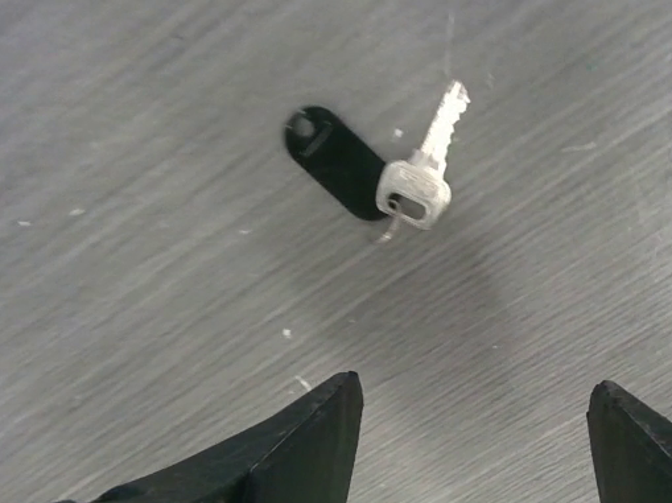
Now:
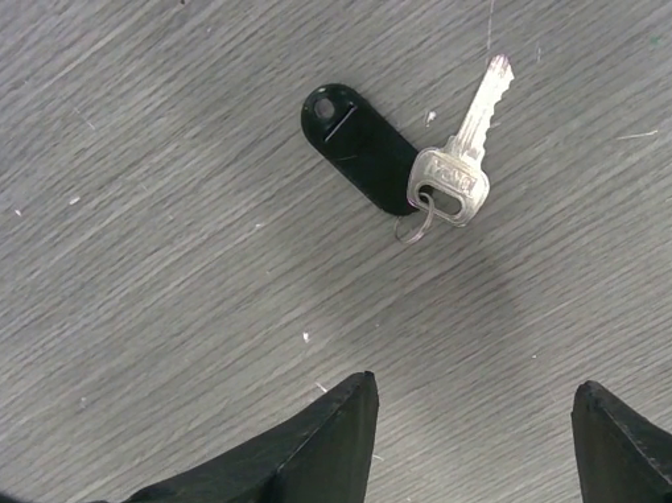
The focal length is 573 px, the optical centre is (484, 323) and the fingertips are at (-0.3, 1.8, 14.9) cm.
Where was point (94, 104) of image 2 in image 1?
[97, 126]
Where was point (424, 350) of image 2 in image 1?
[395, 343]
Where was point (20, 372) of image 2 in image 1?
[19, 373]
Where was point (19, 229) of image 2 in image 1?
[23, 238]
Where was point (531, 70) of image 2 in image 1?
[484, 93]
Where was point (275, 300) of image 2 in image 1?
[259, 299]
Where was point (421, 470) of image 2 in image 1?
[394, 457]
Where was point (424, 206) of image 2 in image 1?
[393, 212]
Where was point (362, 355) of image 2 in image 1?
[339, 349]
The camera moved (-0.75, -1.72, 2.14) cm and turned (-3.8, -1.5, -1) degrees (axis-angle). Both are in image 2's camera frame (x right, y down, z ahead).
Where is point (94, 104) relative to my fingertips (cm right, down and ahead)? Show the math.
Match in image 1: (97, 126)
Lens distortion: small
With the camera's turn undone = (97, 126) rotated by (3.8, 1.5, 1) degrees = (113, 80)
Disparity in y = 80 - 104 = -24 px
Pixels from centre = 80 - 323 = -243 px
Depth = (focal length × move down - pixels from centre × move ahead) / disparity = (573 × (-1.72) - (-243) × 2.14) / (-24) = (-985.56 - (-520.02)) / (-24) = -465.54 / (-24) = 19.4 cm
Right of the camera ≈ -13.4 cm
Down from the camera ≈ -7.5 cm
Offset = (right, down, depth) - fingertips = (-13.4, -7.5, 19.4) - (-0.3, 1.8, 14.9) = (-13.1, -9.3, 4.5) cm
Would closing now pinch that exact spot? no
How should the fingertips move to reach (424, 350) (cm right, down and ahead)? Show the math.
Match in image 1: (395, 343)
Lens distortion: small
With the camera's turn undone = (395, 343) rotated by (3.8, 1.5, 1) degrees = (410, 304)
Disparity in y = 304 - 350 = -46 px
Pixels from centre = 304 - 323 = -19 px
Depth = (focal length × move down - pixels from centre × move ahead) / disparity = (573 × (-1.72) - (-19) × 2.14) / (-46) = (-985.56 - (-40.66)) / (-46) = -944.9 / (-46) = 20.5 cm
Right of the camera = (x - centre x) × depth / focal length = (424 - 484) × 20.5 / 573 = -2.1 cm
Down from the camera = (y - centre y) × depth / focal length = (350 - 323) × 20.5 / 573 = 1.0 cm
Offset = (right, down, depth) - fingertips = (-2.1, 1.0, 20.5) - (-0.3, 1.8, 14.9) = (-1.8, -0.8, 5.6) cm
Would closing now pinch that exact spot? no
